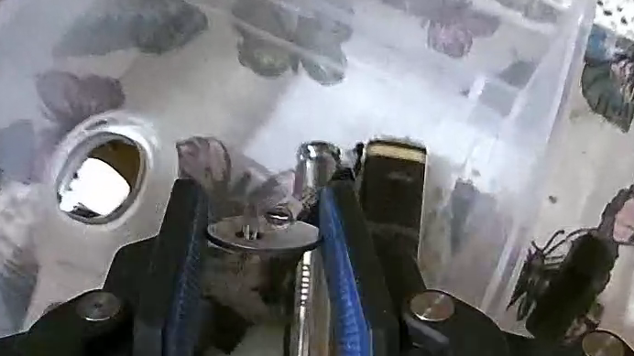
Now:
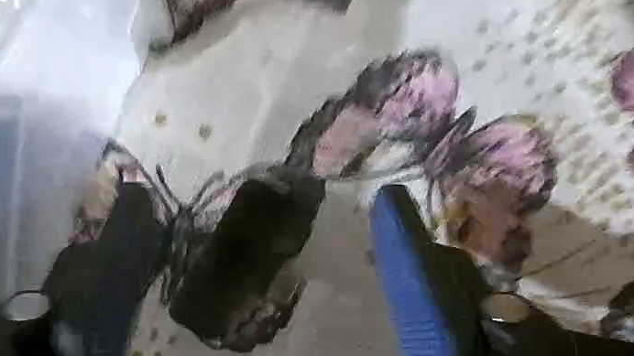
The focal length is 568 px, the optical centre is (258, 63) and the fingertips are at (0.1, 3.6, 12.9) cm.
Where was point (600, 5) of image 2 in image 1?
out of view
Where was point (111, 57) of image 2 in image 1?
[480, 131]
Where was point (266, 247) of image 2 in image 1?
[588, 284]
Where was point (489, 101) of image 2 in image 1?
out of view
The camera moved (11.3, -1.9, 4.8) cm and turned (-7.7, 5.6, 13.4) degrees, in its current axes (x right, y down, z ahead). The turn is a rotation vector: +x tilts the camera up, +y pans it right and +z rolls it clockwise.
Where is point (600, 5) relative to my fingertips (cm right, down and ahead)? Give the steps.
Match in image 1: out of view, so can't triangulate
Estimated depth ≈ 16.7 cm
Right of the camera ≈ 11.7 cm
Down from the camera ≈ -2.0 cm
From the fingertips = (right, down, depth) - fingertips = (11.7, -2.0, 16.7) - (0.1, 3.6, 12.9) = (11.6, -5.6, 3.8) cm
Between the fingers? no
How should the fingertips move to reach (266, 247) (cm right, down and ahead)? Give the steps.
Match in image 1: (588, 284)
Lens distortion: too large to triangulate
Estimated depth ≈ 14.2 cm
Right of the camera ≈ 0.2 cm
Down from the camera ≈ 4.8 cm
From the fingertips = (right, down, depth) - fingertips = (0.2, 4.8, 14.2) - (0.1, 3.6, 12.9) = (0.1, 1.2, 1.3) cm
Between the fingers? maybe
